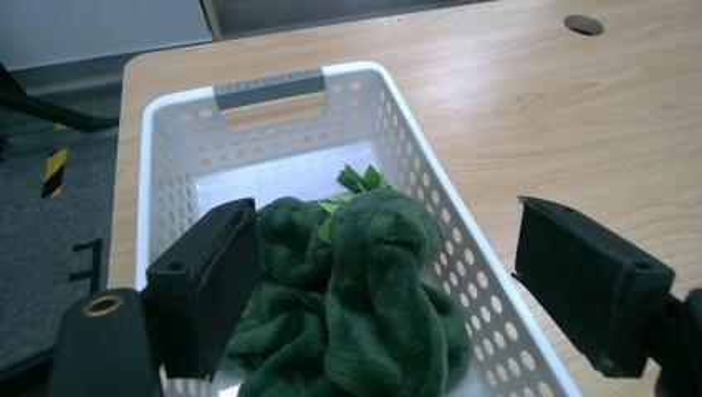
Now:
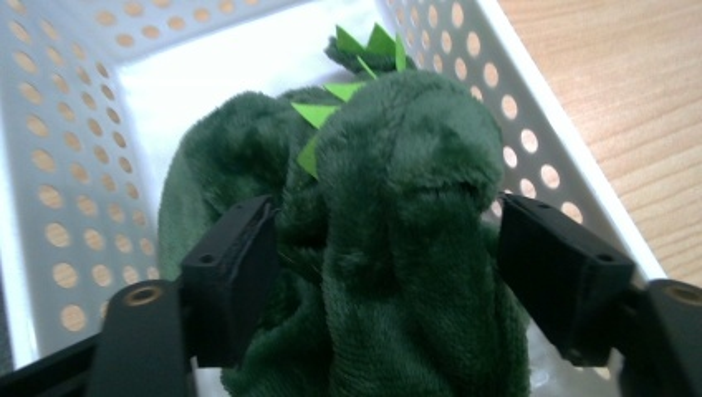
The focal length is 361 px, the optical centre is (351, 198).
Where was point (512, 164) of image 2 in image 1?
[451, 252]
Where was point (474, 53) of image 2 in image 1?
[426, 185]
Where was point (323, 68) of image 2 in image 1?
[334, 190]
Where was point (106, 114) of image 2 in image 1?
[186, 205]
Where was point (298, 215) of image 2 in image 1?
[314, 264]
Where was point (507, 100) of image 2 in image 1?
[444, 211]
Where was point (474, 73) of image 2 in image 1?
[427, 196]
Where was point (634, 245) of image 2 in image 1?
[513, 293]
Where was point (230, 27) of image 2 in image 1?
[275, 159]
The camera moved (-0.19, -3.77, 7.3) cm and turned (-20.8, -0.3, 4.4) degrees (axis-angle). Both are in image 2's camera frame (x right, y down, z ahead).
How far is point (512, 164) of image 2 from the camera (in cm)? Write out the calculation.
Same point in image 1: (451, 252)
Lens distortion: small
Without the rotation = (451, 252) rotated by (20.8, 0.3, -4.4) degrees = (453, 111)
Shift in x = 453 - 512 = -59 px
Pixels from centre = 453 - 351 = 102 px
Depth = (focal length · move right - pixels from centre · move ahead) / shift = (361 · (-0.19) - 102 · 7.3) / (-59) = (-68.59 - 744.6) / (-59) = -813.19 / (-59) = 13.8 cm
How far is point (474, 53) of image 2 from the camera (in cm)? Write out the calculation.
Same point in image 1: (426, 185)
Lens distortion: small
Without the rotation = (426, 185) rotated by (20.8, 0.3, -4.4) degrees = (428, 39)
Shift in x = 428 - 474 = -46 px
Pixels from centre = 428 - 351 = 77 px
Depth = (focal length · move right - pixels from centre · move ahead) / shift = (361 · (-0.19) - 77 · 7.3) / (-46) = (-68.59 - 562.1) / (-46) = -630.69 / (-46) = 13.7 cm
